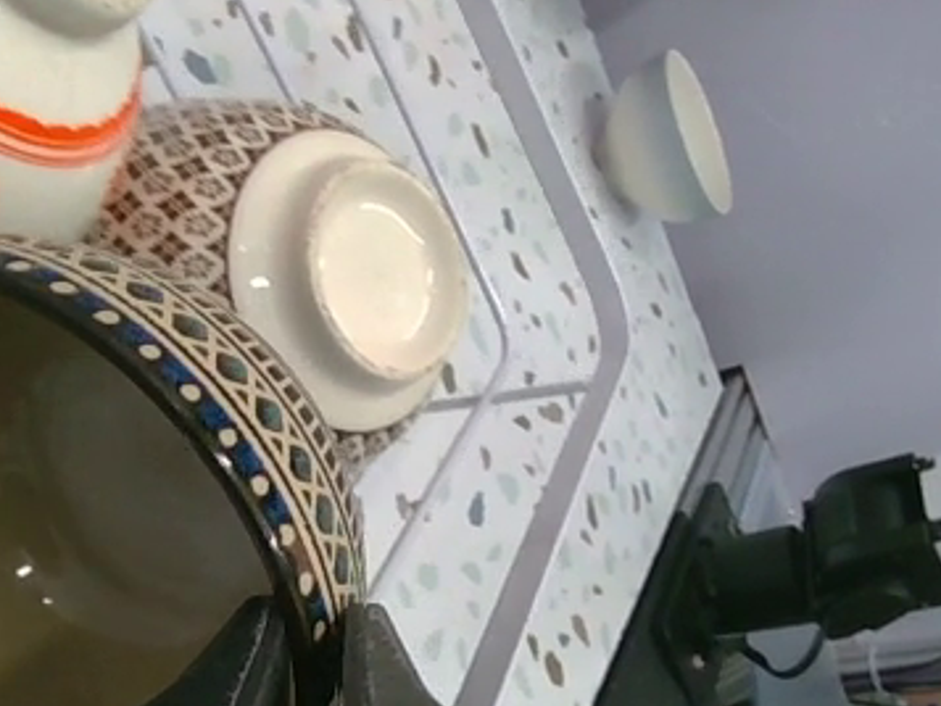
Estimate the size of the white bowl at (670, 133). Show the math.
True size ~ 10.8 cm
Edges: (633, 73), (683, 223)
Size in pixels = sqrt((683 - 633)**2 + (223 - 73)**2) = 158 px
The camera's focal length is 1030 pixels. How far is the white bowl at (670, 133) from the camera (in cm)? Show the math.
Depth = focal length * true size / size in pixels = 1030 * 10.8 / 158 = 70.4 cm
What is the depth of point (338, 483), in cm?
15.1
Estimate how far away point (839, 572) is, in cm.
58.5
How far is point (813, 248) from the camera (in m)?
0.831
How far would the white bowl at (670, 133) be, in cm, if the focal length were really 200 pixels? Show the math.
Depth = focal length * true size / size in pixels = 200 * 10.8 / 158 = 13.7 cm
